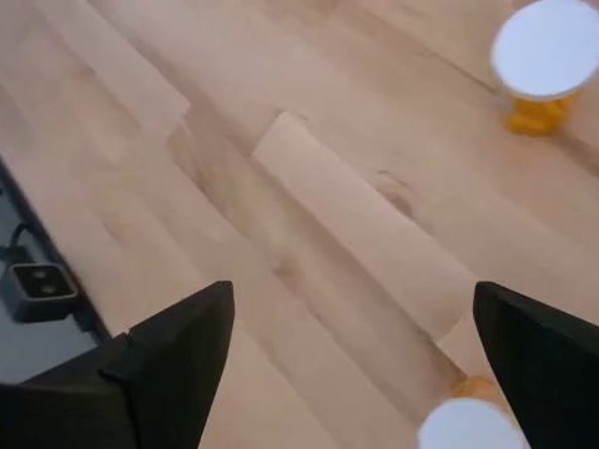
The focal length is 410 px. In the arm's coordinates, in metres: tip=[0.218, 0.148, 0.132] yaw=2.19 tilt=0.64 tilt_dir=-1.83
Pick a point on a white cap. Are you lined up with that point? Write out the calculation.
White cap: at (554, 36)
Going straight down, the gripper lands at: (444, 283)
Offset right in the picture ≈ 0.061 m
Offset up in the picture ≈ 0.108 m
Picture right, in the arm's axes = (cos(yaw), sin(yaw)) = (cos(2.19), sin(2.19)) = (-0.580, 0.814)
Picture up, in the arm's axes = (-sin(yaw), cos(yaw)) = (-0.814, -0.580)
Move = offset right * picture right + offset up * picture up = 0.061 * (-0.580, 0.814) + 0.108 * (-0.814, -0.580) = (-0.123, -0.013) m
New position = tip + move = (0.218, 0.148) + (-0.123, -0.013) = (0.095, 0.135) m
Length of the move = sqrt((-0.123)^2 + (-0.013)^2) = 0.124 m
Lined up (within 0.02 m)? 0.124 >= 0.02, so no
